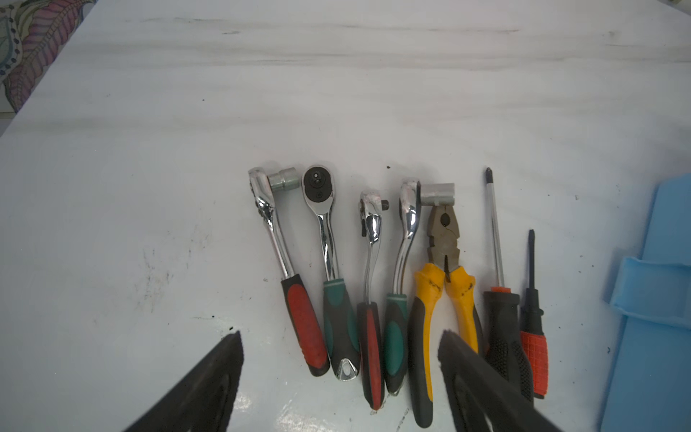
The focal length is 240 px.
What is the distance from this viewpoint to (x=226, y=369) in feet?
0.271

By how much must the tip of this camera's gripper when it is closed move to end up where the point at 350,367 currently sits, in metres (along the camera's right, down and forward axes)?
(0.007, 0.053, 0.078)

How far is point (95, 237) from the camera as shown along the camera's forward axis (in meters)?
0.188

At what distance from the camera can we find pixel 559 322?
0.684 feet

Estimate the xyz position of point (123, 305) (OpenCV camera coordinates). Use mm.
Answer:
(-164, 67, 181)

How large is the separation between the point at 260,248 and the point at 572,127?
12.92 inches

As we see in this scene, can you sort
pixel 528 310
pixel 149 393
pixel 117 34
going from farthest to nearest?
pixel 117 34
pixel 528 310
pixel 149 393

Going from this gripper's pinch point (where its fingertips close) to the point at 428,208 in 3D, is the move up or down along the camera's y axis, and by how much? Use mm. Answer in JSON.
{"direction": "up", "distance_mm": 52}

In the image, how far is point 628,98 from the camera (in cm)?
26.5

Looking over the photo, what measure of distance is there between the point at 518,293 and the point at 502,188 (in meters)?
0.089

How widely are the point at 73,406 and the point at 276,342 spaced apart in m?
0.139

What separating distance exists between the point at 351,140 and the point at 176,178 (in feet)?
0.500

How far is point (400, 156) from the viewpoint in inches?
8.88

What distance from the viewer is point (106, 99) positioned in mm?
210

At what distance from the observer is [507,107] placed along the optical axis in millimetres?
247

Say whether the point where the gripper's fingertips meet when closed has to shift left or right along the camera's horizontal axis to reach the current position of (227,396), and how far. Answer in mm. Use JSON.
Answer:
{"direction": "left", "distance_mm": 39}

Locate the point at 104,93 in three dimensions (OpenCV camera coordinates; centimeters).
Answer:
(-20.8, -9.5, 21.1)

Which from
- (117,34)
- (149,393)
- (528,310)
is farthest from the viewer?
(117,34)

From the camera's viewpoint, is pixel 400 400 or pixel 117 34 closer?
pixel 400 400

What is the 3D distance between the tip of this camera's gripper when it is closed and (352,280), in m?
0.106

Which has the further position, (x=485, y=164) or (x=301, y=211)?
(x=485, y=164)

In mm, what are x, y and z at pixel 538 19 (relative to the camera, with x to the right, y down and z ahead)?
(224, -203, 275)

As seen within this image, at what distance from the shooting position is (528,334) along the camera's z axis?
19.2 cm

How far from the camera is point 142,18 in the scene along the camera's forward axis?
0.228 m

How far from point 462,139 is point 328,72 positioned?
144mm

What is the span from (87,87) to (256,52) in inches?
5.82

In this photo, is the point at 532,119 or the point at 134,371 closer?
the point at 134,371
